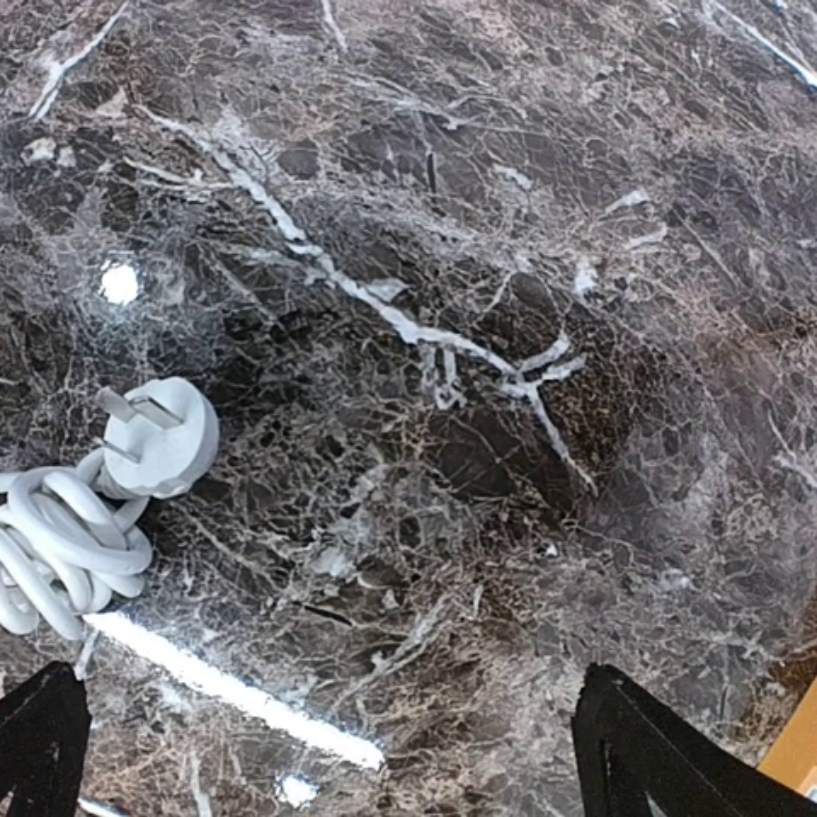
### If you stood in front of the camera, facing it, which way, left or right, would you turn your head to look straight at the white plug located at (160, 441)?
right

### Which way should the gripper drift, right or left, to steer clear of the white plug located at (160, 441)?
right

